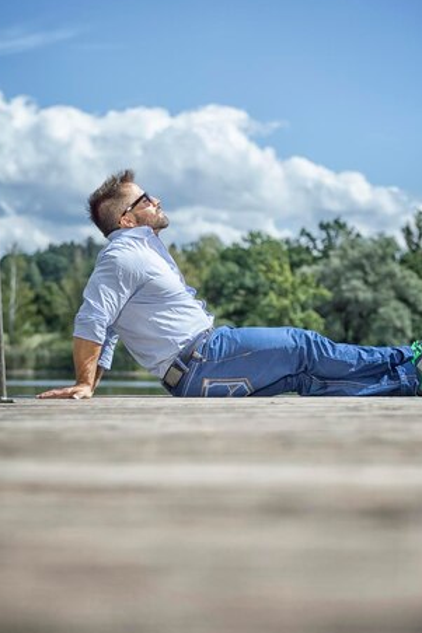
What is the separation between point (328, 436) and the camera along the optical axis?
979 mm

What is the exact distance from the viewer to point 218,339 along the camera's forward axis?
3787 mm

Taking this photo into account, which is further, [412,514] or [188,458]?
[188,458]

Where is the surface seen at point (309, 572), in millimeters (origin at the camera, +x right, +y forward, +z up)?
(47, 529, -123)

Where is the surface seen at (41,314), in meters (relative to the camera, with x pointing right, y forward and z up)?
(-8.01, 51.27, 0.10)

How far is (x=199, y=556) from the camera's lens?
54 centimetres

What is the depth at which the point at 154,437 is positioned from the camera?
989 mm

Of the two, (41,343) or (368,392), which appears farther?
(41,343)

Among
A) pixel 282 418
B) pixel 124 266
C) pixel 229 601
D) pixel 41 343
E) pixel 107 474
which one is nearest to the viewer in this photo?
pixel 229 601

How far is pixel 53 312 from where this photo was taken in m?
51.0

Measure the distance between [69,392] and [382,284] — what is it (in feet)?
123

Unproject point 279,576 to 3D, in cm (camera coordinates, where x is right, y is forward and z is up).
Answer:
(3, 53, -13)

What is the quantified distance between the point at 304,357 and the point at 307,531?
10.9ft

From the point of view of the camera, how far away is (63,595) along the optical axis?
0.53 m

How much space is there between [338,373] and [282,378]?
210 mm

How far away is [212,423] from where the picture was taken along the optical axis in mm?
1254

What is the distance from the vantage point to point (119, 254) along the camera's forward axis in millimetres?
3630

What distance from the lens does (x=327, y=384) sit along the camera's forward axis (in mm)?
3928

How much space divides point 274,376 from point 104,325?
0.69 metres

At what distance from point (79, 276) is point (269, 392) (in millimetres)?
43789

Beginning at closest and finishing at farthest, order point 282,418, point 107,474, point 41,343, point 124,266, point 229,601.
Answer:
point 229,601, point 107,474, point 282,418, point 124,266, point 41,343

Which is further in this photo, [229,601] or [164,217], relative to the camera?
[164,217]

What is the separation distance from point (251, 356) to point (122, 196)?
799 millimetres
